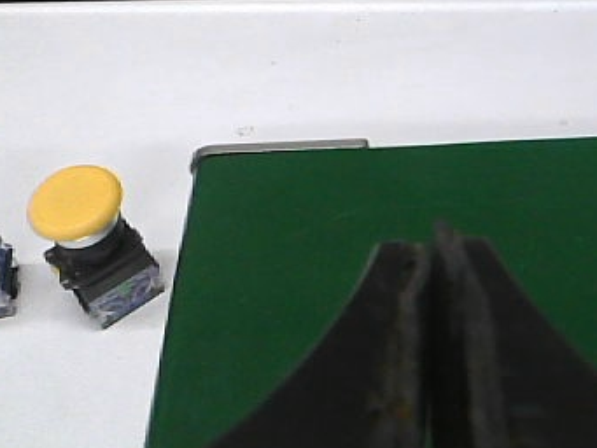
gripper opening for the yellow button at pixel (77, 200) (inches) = 1.4
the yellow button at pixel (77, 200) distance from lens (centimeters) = 36.1
